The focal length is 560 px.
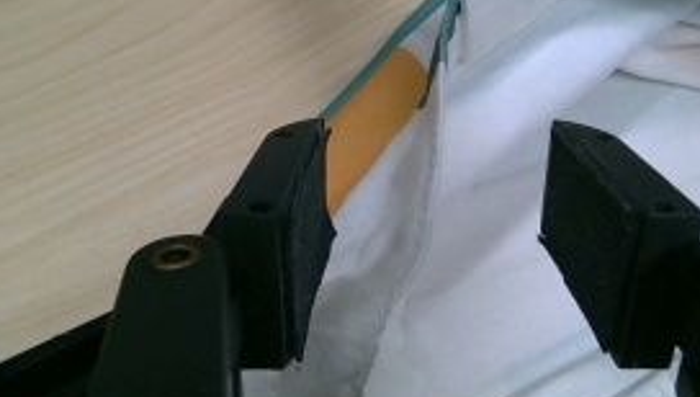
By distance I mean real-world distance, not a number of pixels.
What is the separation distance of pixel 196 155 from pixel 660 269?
185 millimetres

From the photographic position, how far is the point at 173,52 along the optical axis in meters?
0.247

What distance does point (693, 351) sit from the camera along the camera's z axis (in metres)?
0.073

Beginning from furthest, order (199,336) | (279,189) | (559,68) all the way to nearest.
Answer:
(559,68) → (279,189) → (199,336)

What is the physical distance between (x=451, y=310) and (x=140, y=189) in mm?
126

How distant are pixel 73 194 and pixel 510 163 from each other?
6.74 inches

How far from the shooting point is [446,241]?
0.707ft

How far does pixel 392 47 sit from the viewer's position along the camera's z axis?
22.9cm

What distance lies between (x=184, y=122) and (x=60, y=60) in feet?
0.200

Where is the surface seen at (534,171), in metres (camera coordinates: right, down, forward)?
(0.077, -0.011, 0.229)

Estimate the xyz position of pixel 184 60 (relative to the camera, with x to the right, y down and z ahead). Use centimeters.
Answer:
(-7.1, -6.0, 24.5)

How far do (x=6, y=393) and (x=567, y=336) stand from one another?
181mm

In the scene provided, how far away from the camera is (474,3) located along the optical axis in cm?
16.6

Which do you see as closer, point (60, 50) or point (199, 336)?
point (199, 336)

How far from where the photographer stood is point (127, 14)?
10.00 inches

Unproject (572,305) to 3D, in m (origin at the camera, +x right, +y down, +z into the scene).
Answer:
(0.084, 0.040, 0.206)

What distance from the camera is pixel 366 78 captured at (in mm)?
226

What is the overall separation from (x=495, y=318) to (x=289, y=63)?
0.453 feet

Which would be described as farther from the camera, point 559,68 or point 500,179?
point 500,179

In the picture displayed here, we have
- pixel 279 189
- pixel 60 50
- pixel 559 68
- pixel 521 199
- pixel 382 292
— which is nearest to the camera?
pixel 279 189

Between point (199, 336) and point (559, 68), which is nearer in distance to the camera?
point (199, 336)

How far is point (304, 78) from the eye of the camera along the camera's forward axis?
24.5 centimetres

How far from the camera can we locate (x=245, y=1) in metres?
0.260
